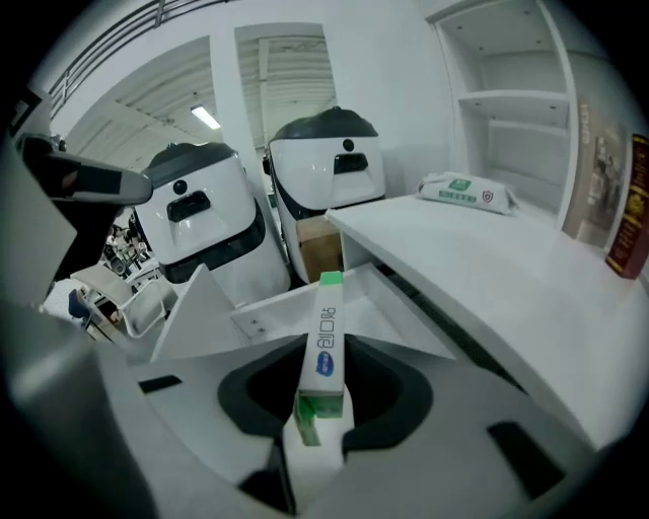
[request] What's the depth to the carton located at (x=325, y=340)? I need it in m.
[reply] 0.096 metres.
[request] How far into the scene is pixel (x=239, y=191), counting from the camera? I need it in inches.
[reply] 22.4 inches.
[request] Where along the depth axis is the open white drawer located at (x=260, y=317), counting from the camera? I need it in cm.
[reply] 27.8 centimetres.
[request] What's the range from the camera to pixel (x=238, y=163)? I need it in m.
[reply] 0.561 metres.
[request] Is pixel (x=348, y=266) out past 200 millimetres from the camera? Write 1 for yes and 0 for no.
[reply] 1
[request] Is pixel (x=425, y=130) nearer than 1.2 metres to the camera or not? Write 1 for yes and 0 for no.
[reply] 1
